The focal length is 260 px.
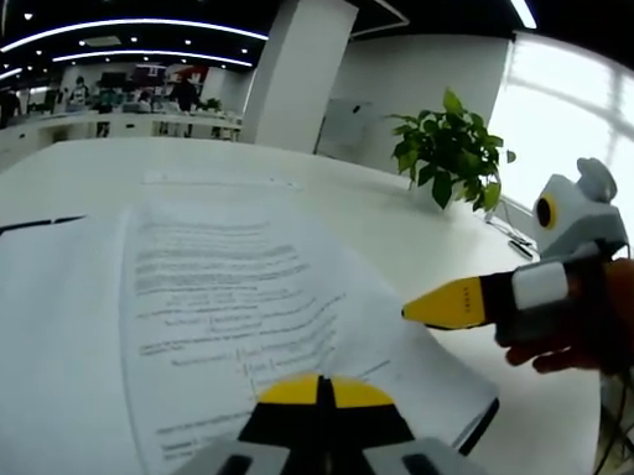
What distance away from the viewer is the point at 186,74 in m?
5.05

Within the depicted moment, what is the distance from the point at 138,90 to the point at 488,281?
5.28m

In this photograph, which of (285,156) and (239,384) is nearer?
(239,384)

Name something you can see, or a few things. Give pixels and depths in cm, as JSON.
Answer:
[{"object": "green leafy plant", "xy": [446, 152], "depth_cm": 62.7}]

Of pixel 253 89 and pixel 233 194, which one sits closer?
pixel 233 194

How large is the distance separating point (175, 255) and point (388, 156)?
295.6 cm

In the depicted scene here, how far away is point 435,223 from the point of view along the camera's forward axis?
564 mm

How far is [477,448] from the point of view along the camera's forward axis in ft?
0.30

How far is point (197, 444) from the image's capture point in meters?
0.07

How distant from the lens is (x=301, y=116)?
271.6 cm

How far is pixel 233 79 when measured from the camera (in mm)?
5673

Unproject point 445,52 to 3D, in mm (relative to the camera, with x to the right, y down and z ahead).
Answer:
(1427, -2170, 2161)

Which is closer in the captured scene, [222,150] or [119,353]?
[119,353]

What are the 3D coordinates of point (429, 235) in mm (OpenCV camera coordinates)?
(203, -6, 443)

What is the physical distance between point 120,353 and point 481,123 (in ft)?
3.12

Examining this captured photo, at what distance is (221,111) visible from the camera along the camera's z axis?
4.71 metres

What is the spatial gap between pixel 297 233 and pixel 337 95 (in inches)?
154.56

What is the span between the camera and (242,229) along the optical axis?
0.811 feet
